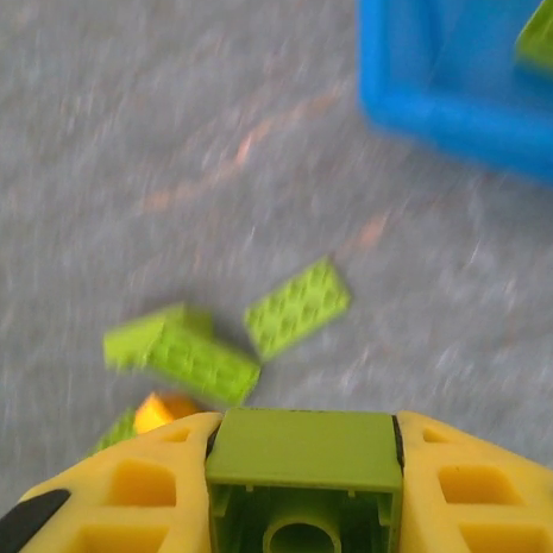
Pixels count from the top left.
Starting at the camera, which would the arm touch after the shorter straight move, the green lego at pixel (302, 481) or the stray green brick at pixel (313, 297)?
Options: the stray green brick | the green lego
the green lego
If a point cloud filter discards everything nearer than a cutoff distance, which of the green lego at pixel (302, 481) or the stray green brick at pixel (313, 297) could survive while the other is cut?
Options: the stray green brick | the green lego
the stray green brick
